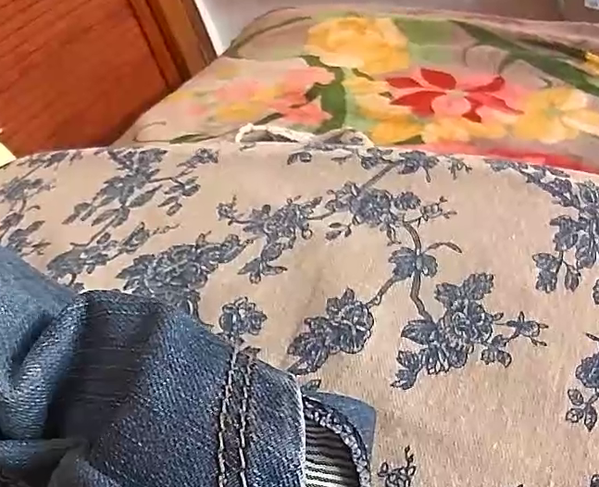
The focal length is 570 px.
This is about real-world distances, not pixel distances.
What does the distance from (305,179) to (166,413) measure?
18.2 cm

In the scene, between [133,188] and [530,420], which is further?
[133,188]

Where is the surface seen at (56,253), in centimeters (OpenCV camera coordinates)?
(-11.6, 0.2, 26.0)

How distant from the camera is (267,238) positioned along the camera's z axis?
0.774ft

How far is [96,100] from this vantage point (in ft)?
3.340

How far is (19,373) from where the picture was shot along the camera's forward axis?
10.4cm

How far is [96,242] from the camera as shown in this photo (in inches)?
10.24

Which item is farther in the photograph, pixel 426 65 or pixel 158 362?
pixel 426 65

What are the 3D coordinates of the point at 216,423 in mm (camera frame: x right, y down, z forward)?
(-14, 30, 92)

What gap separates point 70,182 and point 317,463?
263 mm

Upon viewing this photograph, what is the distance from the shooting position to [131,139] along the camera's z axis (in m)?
0.868

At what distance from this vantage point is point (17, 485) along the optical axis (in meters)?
0.091

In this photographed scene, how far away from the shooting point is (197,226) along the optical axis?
253 mm

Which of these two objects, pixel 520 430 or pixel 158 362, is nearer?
pixel 158 362

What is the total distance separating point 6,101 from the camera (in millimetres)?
835

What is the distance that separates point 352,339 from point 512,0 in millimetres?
1811

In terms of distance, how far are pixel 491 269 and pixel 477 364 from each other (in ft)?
0.138

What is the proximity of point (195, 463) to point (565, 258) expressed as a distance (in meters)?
0.162

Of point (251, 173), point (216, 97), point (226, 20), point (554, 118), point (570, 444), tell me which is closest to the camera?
point (570, 444)

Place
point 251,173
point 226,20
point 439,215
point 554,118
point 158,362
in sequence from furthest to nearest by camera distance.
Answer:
point 226,20 → point 554,118 → point 251,173 → point 439,215 → point 158,362

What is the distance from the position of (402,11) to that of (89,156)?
0.998m

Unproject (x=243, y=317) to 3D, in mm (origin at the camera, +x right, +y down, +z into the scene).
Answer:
(-20, 26, 202)

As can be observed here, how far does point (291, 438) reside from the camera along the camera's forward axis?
0.092m
